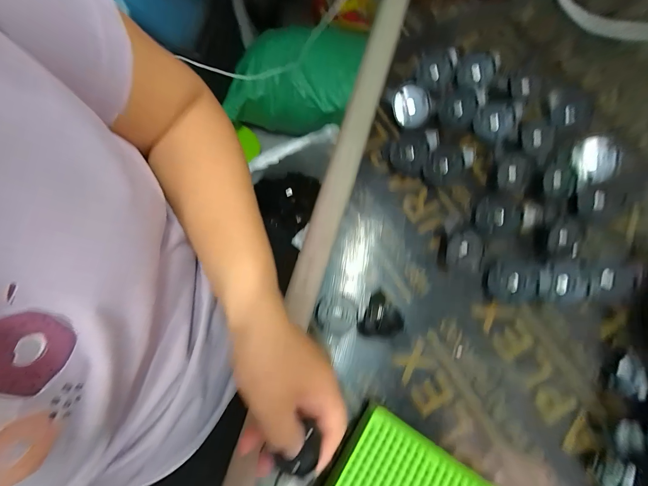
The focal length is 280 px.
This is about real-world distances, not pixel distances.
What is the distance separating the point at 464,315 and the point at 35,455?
0.328m

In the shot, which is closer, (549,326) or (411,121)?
(549,326)

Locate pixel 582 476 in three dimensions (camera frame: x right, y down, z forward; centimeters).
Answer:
(22.8, 20.6, 24.8)

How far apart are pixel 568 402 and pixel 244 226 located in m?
0.342

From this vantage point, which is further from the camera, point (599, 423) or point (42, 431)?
point (599, 423)

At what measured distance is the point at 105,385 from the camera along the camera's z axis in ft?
0.611

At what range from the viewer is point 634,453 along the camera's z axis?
24.3 cm

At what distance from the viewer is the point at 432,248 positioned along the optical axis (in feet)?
1.006

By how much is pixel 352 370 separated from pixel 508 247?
8.44 inches

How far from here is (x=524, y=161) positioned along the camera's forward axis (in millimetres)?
307

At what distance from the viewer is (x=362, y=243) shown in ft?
1.007

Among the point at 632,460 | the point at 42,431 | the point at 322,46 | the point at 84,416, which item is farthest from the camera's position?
the point at 322,46

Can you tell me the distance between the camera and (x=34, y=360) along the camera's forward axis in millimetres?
152

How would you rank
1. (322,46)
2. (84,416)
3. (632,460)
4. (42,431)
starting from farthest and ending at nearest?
(322,46) → (632,460) → (84,416) → (42,431)

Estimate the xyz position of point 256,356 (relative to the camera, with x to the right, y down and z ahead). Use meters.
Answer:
(-0.049, 0.082, 0.203)

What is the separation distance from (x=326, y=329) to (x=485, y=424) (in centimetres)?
17.0

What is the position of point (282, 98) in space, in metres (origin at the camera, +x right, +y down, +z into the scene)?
(-0.145, -0.509, 0.993)

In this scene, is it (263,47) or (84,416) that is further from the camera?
(263,47)

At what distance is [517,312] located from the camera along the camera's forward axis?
28.1 centimetres

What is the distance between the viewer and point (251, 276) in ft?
0.739

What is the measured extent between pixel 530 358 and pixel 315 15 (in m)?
1.327

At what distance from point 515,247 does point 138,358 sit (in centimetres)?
37.5

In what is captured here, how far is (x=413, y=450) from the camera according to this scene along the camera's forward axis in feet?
0.804
